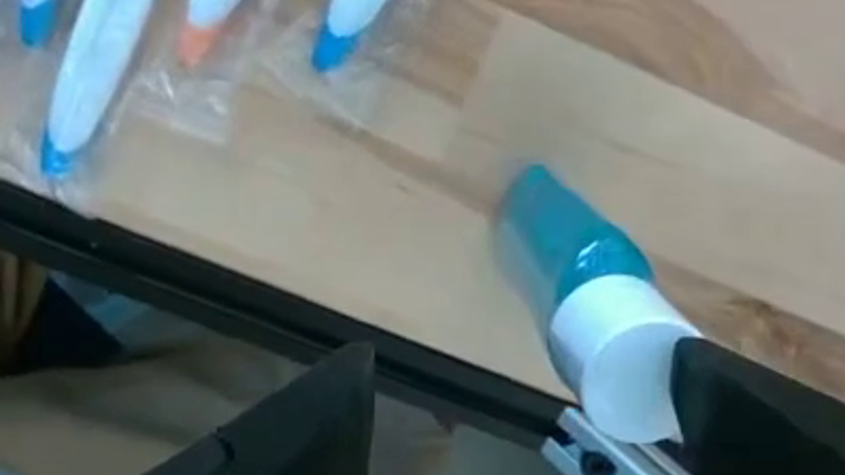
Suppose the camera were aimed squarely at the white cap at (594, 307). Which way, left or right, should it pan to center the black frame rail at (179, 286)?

Left

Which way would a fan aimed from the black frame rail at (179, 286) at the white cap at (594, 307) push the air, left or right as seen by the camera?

Right

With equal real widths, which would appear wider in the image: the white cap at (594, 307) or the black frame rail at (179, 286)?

The white cap

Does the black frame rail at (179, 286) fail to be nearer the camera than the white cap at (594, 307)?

Yes

